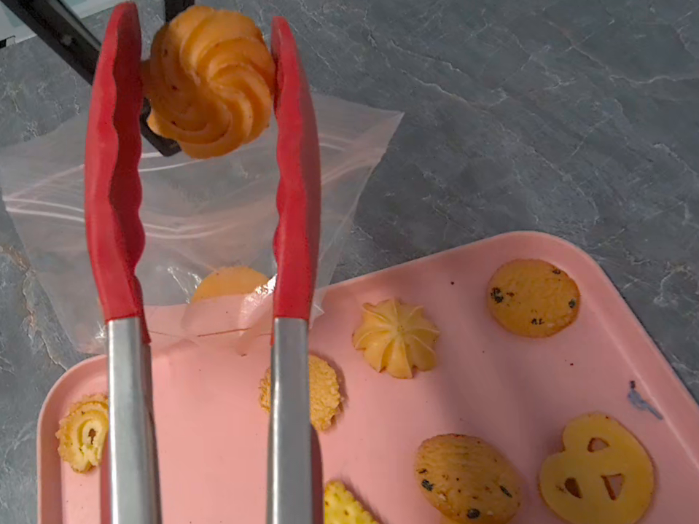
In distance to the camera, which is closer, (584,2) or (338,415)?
(338,415)

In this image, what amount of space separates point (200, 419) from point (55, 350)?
108 mm

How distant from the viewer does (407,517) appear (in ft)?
0.767

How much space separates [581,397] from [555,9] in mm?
280

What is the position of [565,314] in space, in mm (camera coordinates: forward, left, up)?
(285, -103, -26)

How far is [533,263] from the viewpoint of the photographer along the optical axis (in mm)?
303

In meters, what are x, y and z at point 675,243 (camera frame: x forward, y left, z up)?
(0.319, -0.164, 0.007)

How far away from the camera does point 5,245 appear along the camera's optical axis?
30.8 cm

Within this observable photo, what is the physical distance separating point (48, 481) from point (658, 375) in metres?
0.301

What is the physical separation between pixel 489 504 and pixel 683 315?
0.143m

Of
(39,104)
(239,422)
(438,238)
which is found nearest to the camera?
(239,422)

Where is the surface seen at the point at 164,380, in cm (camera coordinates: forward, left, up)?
(26.1, 10.5, -6.3)

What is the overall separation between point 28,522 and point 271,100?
0.237m

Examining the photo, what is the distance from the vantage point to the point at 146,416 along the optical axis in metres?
0.077

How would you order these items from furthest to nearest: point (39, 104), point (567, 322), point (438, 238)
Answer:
point (39, 104) → point (438, 238) → point (567, 322)

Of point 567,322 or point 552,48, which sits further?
point 552,48

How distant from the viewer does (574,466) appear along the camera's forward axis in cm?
24.4

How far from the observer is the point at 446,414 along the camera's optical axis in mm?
260

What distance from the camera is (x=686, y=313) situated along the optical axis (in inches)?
11.71

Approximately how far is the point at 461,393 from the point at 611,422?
0.200 feet

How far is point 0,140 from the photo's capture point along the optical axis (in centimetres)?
36.3

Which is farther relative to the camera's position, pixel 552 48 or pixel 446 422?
pixel 552 48

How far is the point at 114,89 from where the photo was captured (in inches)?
4.15
